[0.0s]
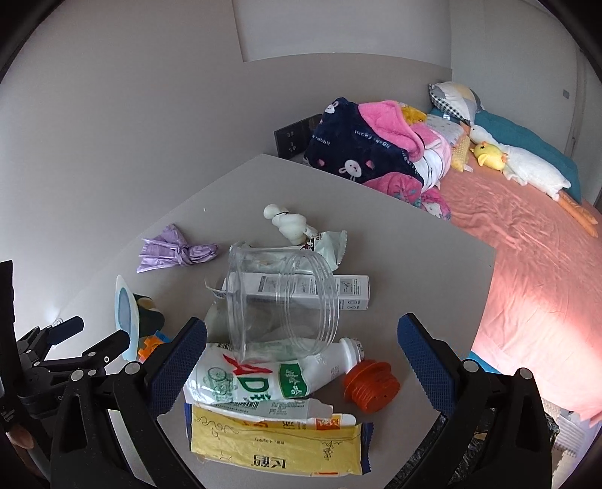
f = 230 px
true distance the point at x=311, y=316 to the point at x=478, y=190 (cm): 100.1
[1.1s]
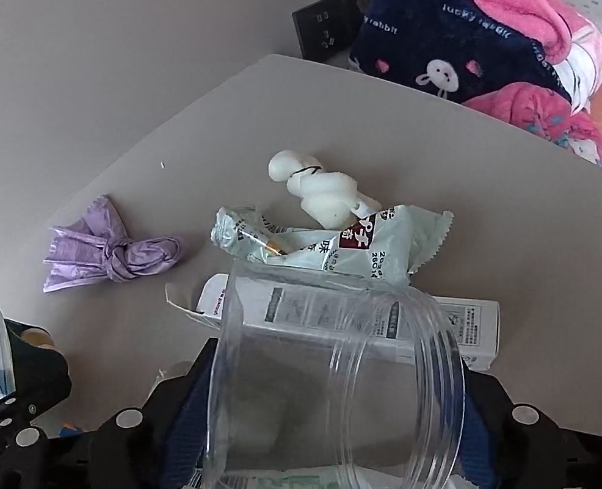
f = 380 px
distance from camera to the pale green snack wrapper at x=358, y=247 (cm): 16.4
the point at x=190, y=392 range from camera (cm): 8.6
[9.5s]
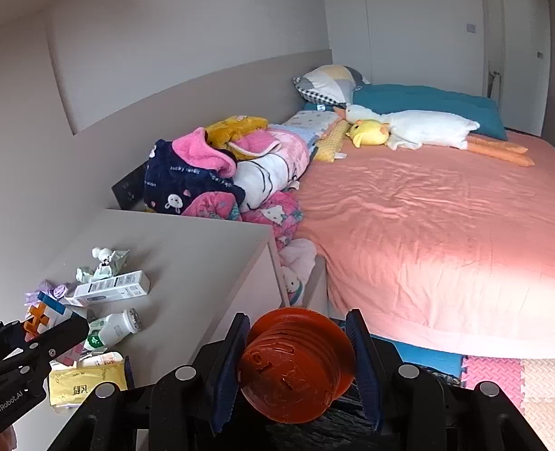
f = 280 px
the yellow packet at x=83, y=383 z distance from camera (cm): 22.0
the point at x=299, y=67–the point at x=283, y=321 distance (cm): 197.8
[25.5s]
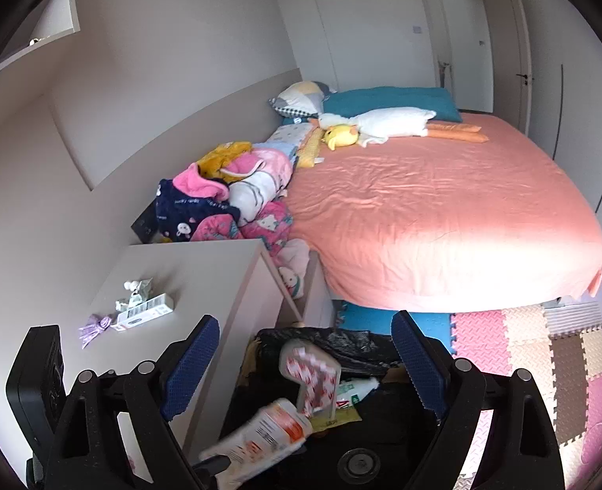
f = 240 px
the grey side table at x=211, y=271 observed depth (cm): 43.7
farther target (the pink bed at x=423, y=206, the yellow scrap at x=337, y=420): pink bed
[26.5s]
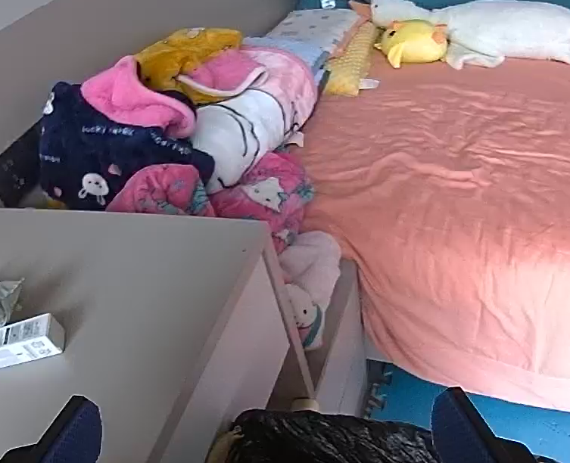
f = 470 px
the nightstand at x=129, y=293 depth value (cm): 39.3
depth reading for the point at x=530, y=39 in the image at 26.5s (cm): 120.3
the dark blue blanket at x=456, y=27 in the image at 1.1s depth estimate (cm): 34.6
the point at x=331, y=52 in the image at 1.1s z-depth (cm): 46.7
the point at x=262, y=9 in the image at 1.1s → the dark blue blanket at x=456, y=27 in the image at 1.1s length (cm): 22.3
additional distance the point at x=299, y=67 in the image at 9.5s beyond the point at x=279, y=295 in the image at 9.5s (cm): 119.8
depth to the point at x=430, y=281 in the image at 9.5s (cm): 71.2
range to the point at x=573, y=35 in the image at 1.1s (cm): 44.8
